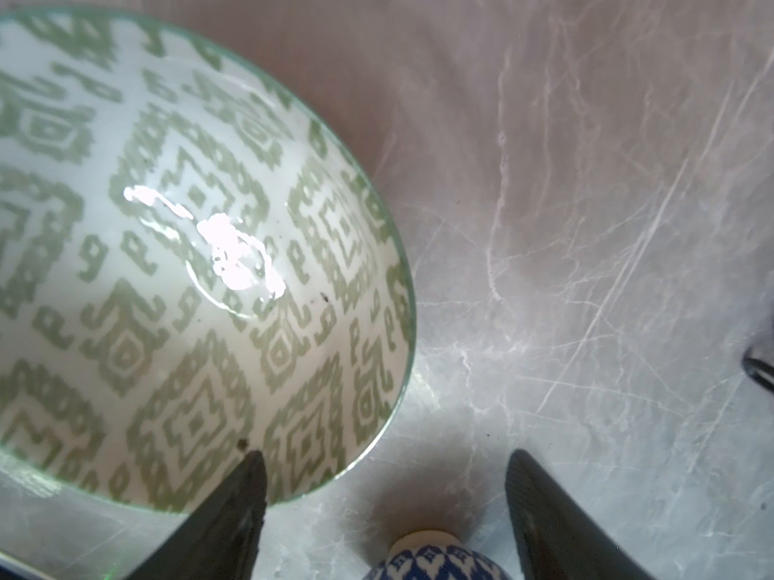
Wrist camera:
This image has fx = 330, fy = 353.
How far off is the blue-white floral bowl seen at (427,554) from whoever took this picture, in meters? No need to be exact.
0.17

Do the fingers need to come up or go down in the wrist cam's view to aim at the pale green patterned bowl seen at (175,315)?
up

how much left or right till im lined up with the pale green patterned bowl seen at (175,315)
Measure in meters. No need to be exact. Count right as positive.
-0.07

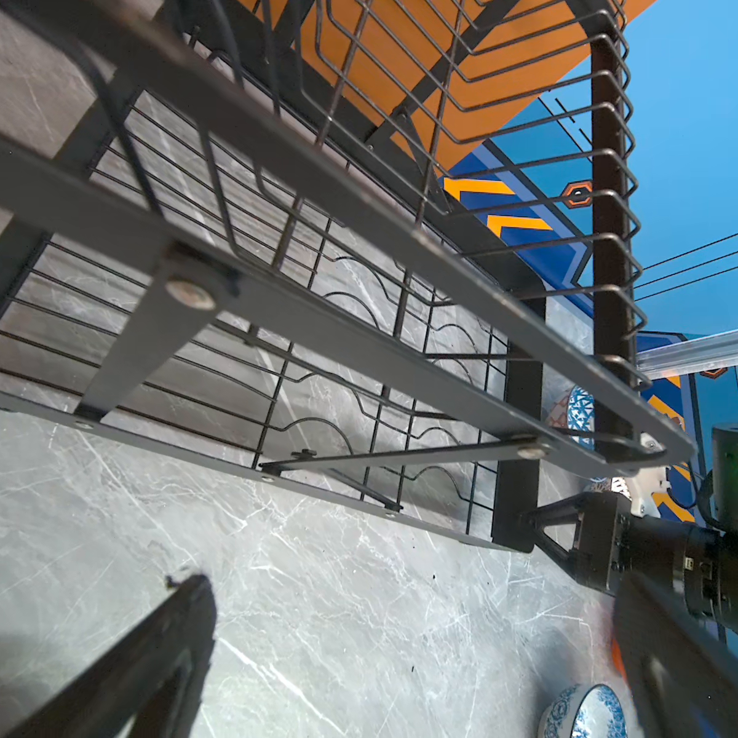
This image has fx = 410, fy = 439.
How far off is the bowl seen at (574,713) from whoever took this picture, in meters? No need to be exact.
0.40

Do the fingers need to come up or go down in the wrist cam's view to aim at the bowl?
down

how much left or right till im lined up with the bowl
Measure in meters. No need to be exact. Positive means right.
+0.15

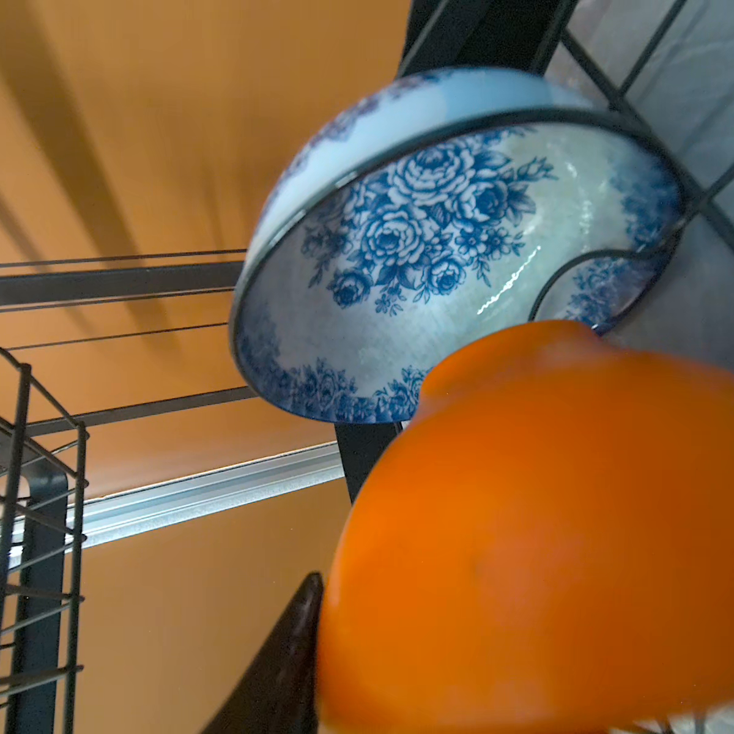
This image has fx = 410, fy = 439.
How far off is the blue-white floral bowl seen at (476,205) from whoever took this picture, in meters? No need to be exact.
0.14

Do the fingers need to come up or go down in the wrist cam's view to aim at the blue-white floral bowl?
up

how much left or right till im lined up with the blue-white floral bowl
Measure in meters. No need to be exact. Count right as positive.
+0.03

